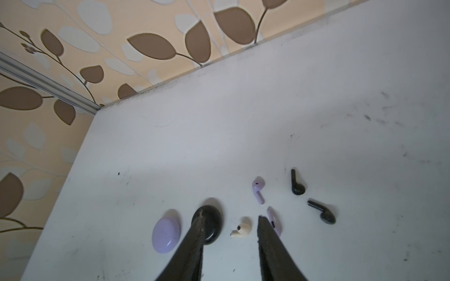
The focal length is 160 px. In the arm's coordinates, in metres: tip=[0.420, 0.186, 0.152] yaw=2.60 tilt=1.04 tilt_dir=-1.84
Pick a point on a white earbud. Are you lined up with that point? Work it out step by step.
White earbud: at (241, 231)
Where the gripper would land, going straight down: (274, 229)
Error right in the picture ≈ -0.043 m
Error up in the picture ≈ -0.001 m
Picture right, in the arm's axes = (cos(yaw), sin(yaw)) = (cos(2.60), sin(2.60)) = (-0.857, 0.516)
Picture up, in the arm's axes = (-sin(yaw), cos(yaw)) = (-0.516, -0.857)
Move = error right * picture right + error up * picture up = -0.043 * (-0.857, 0.516) + (-0.001) * (-0.516, -0.857) = (0.037, -0.021) m
New position = tip + move = (0.420, 0.186) + (0.037, -0.021) = (0.457, 0.165) m
Length of the move = sqrt(0.037^2 + (-0.021)^2) = 0.043 m
Lined up (within 0.02 m)? 0.043 >= 0.02, so no
